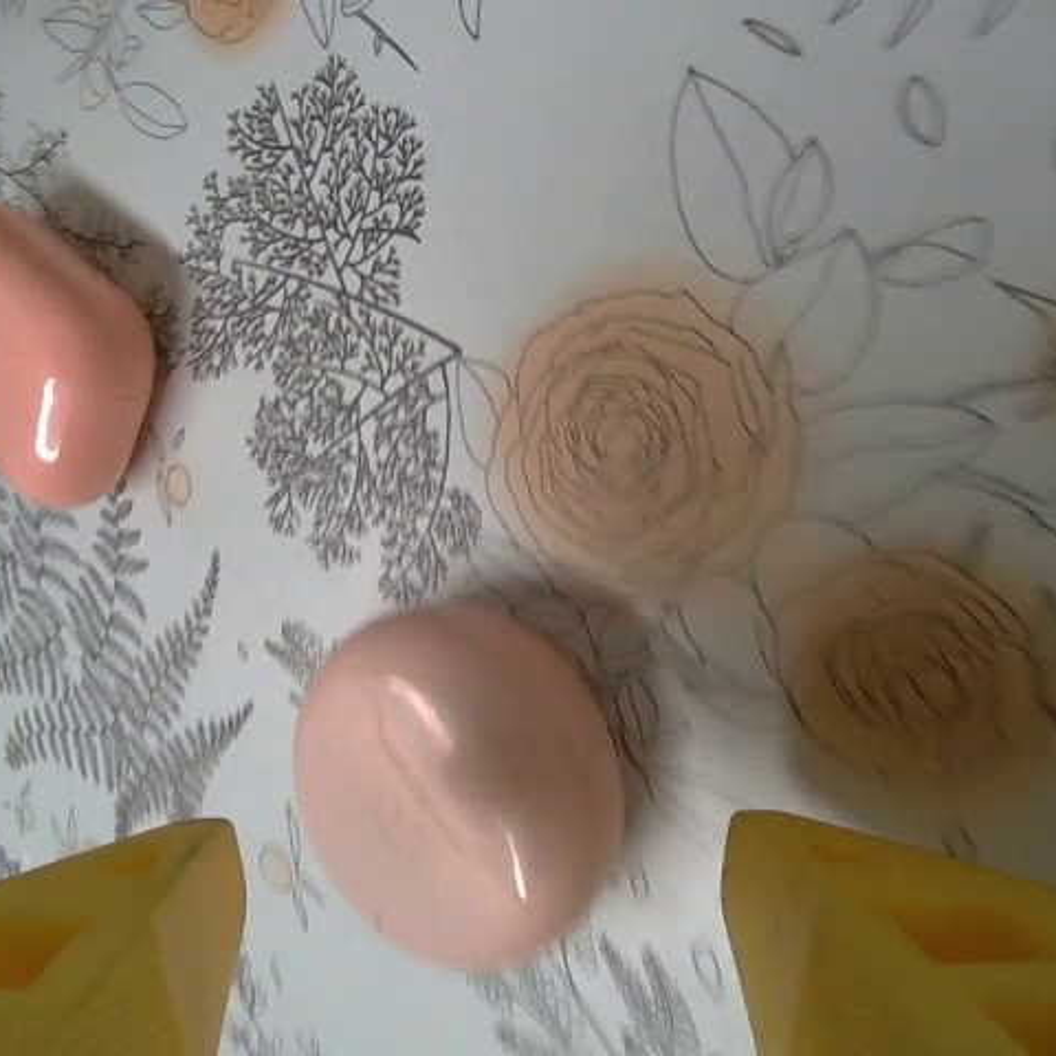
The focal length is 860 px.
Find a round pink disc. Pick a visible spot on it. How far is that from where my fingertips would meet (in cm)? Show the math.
Where the fingertips would meet: at (483, 854), depth ≈ 9.3 cm
Round pink disc: at (456, 782), depth ≈ 10.5 cm
Forward = object depth - fingertip depth = 10.5 - 9.3 = 1.2 cm
Right of the fingertips ≈ -0.3 cm
Down from the fingertips ≈ -0.4 cm
Straight-line distance = √(forward² + right² + down²) = √(1.2² + (-0.3)² + (-0.4)²) = 1.3 cm
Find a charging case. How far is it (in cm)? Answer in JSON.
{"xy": [38, 353], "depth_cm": 14.6}
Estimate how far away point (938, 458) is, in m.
0.091
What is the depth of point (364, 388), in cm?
13.4
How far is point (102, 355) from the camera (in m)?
0.147
